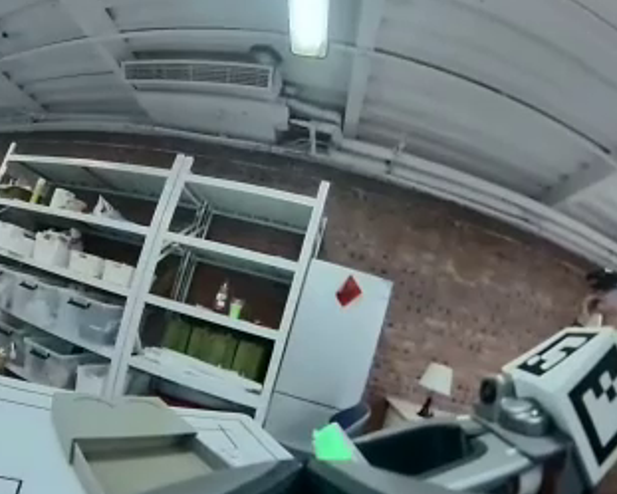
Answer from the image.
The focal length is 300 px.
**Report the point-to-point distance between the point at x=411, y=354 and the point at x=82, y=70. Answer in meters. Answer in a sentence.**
The distance is about 4.15 meters.

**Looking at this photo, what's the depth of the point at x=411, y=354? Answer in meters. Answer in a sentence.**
It's roughly 2.30 meters from the lens.

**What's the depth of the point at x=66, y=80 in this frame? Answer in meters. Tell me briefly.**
Maybe 2.63 meters.

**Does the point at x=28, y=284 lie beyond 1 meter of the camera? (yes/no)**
Yes.

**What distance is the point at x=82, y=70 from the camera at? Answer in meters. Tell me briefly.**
Roughly 2.48 meters.

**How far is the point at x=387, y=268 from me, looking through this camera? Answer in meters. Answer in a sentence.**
I'd say 2.49 meters.

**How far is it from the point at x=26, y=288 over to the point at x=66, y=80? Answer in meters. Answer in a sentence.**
It comes to 2.43 meters.

